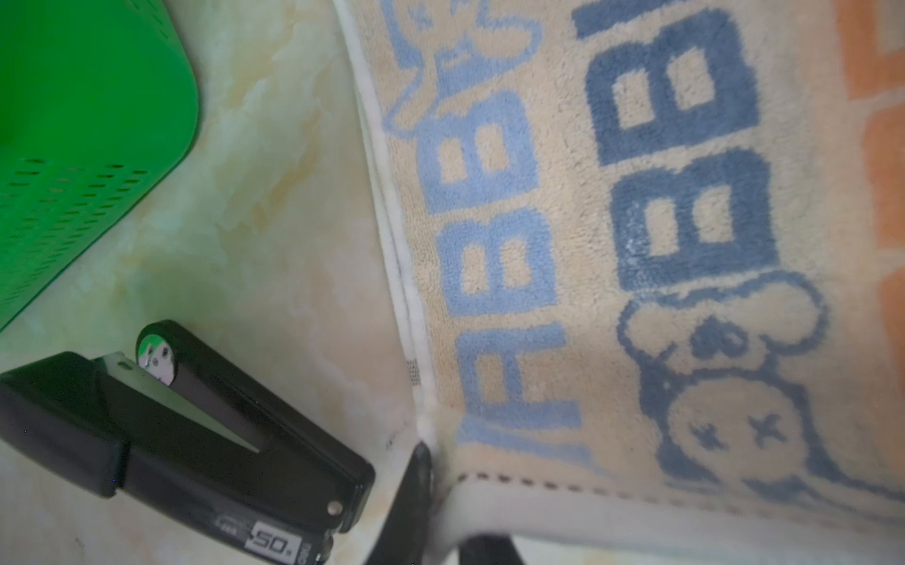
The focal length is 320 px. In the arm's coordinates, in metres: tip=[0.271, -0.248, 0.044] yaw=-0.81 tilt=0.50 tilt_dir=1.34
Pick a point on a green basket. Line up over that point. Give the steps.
Green basket: at (99, 91)
Where the gripper would land: (460, 417)
Gap right in the picture ~ -0.127 m
Gap up in the picture ~ 0.116 m
Picture right, in the arm's axes = (cos(yaw), sin(yaw)) = (cos(-0.81), sin(-0.81)) = (0.689, -0.724)
Picture up, in the arm's axes = (-sin(yaw), cos(yaw)) = (0.724, 0.689)
Move = gap right * picture right + gap up * picture up = -0.127 * (0.689, -0.724) + 0.116 * (0.724, 0.689) = (-0.004, 0.172) m
Target = tip + move = (0.271, -0.248) + (-0.004, 0.172) = (0.267, -0.076) m
Length of the move = sqrt((-0.004)**2 + 0.172**2) = 0.172 m
Lined up before the move (within 0.02 m)? 0.172 >= 0.02, so no
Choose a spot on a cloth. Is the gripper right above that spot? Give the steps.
Cloth: at (639, 165)
Where the gripper would land: (460, 417)
Gap right in the picture ~ 0.058 m
Gap up in the picture ~ 0.084 m
Picture right, in the arm's axes = (cos(yaw), sin(yaw)) = (cos(-0.81), sin(-0.81)) = (0.689, -0.724)
Picture up, in the arm's axes = (-sin(yaw), cos(yaw)) = (0.724, 0.689)
Move = gap right * picture right + gap up * picture up = 0.058 * (0.689, -0.724) + 0.084 * (0.724, 0.689) = (0.101, 0.016) m
Target = tip + move = (0.271, -0.248) + (0.101, 0.016) = (0.372, -0.232) m
Length of the move = sqrt(0.101**2 + 0.016**2) = 0.102 m
Lined up (within 0.02 m)? 0.102 >= 0.02, so no
